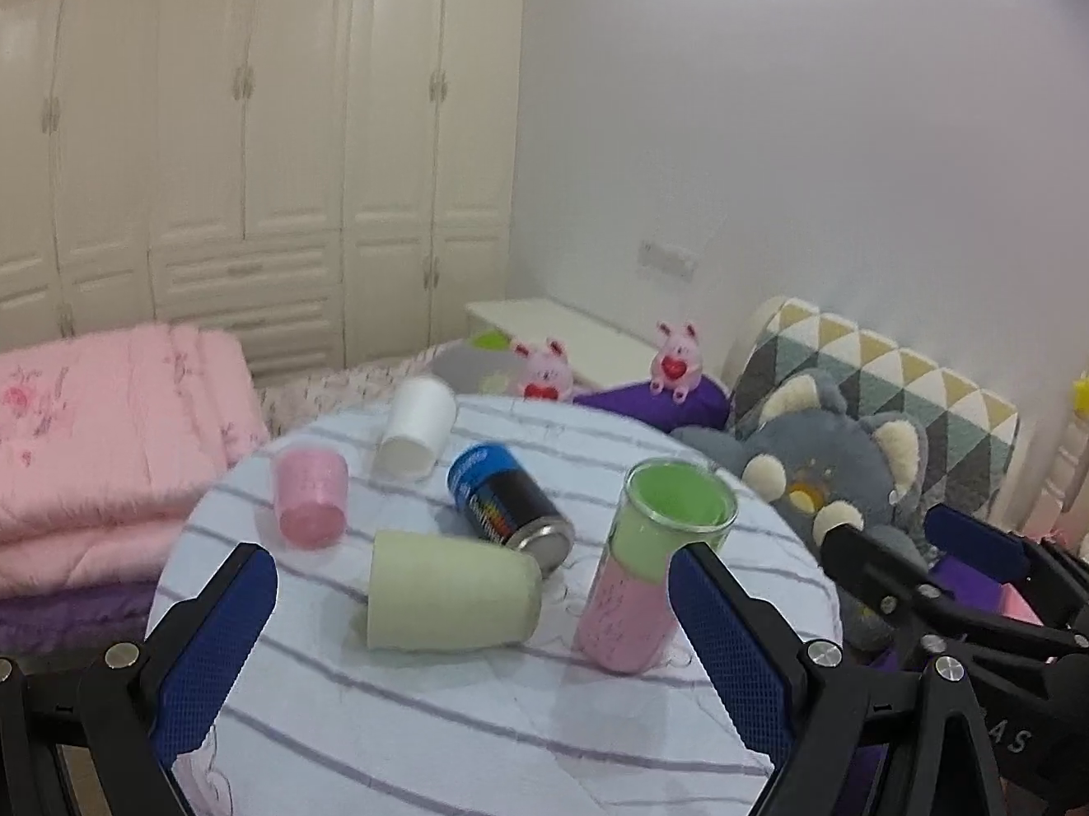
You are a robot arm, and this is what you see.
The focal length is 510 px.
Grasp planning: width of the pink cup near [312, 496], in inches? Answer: approx. 2.3 in
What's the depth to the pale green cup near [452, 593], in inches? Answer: approx. 11.0 in
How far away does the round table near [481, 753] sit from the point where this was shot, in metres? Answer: approx. 0.234 m
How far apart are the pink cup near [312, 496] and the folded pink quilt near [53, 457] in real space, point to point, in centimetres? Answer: approx. 71.0 cm
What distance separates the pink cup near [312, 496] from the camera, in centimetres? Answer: approx. 36.7 cm
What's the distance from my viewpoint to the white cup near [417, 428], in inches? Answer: approx. 18.3 in
